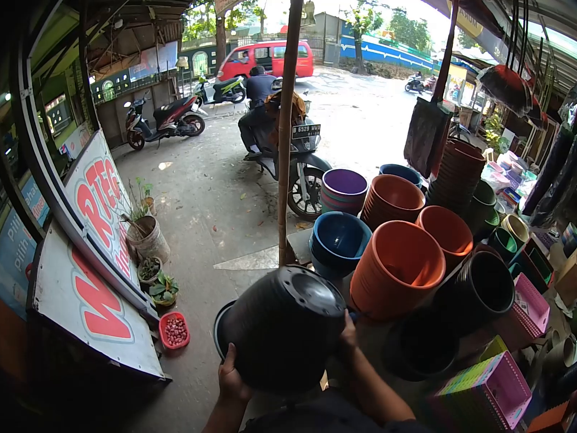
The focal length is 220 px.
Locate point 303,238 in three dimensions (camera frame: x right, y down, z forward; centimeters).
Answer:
(8.8, 13.0, 133.2)

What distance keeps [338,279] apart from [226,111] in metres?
4.975

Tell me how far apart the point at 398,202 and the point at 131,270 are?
6.100ft

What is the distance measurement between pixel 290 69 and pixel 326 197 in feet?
2.382

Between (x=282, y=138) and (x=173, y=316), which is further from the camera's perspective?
(x=173, y=316)

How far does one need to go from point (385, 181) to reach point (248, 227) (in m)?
1.360

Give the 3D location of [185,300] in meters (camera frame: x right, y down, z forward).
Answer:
(-0.789, 0.629, 1.469)

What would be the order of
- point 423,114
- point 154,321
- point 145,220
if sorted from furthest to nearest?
point 145,220, point 154,321, point 423,114

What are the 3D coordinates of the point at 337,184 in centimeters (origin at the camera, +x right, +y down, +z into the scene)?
(26.6, -17.7, 118.8)

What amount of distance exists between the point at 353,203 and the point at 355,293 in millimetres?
558

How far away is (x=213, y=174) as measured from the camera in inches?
105.89

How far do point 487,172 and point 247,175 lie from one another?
3210 mm

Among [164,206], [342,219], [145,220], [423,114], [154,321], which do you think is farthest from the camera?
[164,206]

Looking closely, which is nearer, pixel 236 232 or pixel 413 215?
pixel 413 215

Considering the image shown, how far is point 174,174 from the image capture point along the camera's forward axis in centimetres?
276.0

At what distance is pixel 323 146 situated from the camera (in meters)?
3.434

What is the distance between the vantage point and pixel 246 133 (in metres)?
2.340

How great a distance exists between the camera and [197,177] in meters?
2.653

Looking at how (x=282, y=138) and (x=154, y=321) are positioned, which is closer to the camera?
(x=282, y=138)

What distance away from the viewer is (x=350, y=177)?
1.203 meters

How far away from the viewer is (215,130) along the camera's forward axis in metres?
3.815

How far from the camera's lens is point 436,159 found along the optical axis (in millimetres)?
690

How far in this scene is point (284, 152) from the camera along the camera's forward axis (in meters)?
0.905
